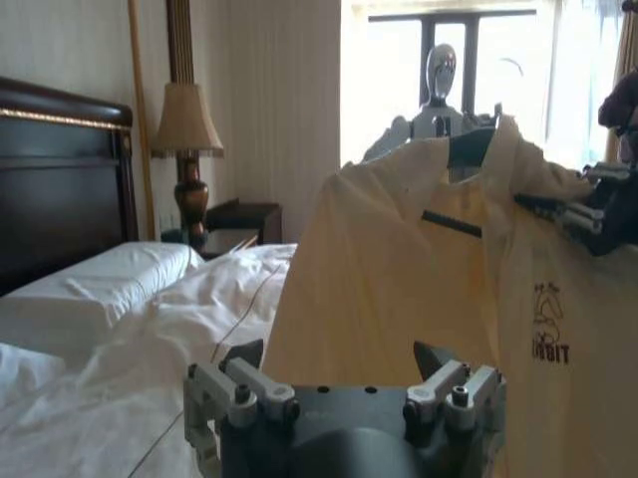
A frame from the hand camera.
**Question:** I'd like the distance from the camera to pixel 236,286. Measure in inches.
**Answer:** 41.2

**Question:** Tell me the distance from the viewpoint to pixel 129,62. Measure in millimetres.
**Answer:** 1797

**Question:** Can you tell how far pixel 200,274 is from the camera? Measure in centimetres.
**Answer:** 117.1

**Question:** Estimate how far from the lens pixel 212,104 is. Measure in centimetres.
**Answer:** 290.2

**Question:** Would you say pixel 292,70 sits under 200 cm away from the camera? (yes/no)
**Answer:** no

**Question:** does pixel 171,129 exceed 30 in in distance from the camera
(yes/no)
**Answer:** yes

